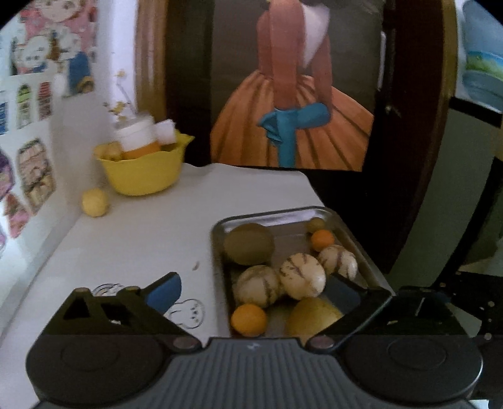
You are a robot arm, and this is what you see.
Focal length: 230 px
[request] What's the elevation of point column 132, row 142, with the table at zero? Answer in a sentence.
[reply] Its height is 11.3 cm.
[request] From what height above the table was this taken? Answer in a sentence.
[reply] It's 22.3 cm up.
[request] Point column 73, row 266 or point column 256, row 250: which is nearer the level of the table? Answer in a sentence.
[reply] It's point column 73, row 266.
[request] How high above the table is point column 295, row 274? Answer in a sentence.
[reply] Its height is 5.2 cm.
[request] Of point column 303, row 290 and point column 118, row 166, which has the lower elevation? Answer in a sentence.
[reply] Point column 303, row 290 is lower.
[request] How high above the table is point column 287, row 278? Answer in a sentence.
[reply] Its height is 4.6 cm.
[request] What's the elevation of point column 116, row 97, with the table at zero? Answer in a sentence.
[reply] Its height is 20.1 cm.
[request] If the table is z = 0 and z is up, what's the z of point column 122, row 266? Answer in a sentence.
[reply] It's 0.0 cm up.
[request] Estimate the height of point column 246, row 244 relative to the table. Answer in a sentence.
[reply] It's 3.8 cm up.
